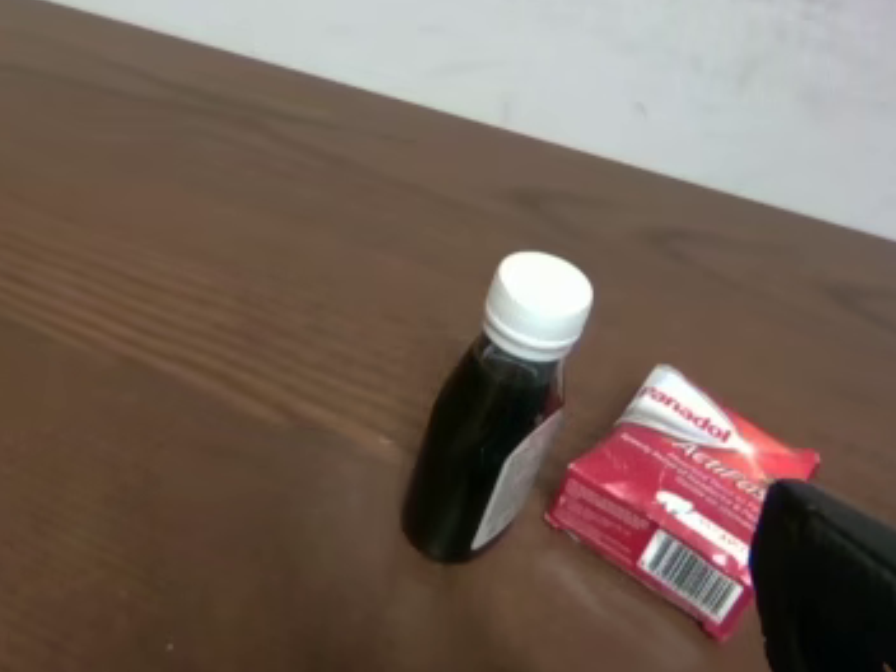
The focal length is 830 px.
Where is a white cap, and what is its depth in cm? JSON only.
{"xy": [535, 309], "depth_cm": 23.9}
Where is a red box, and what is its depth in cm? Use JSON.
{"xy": [660, 497], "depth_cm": 28.6}
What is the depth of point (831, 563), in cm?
8.0
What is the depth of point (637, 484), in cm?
29.1
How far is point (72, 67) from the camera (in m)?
0.58
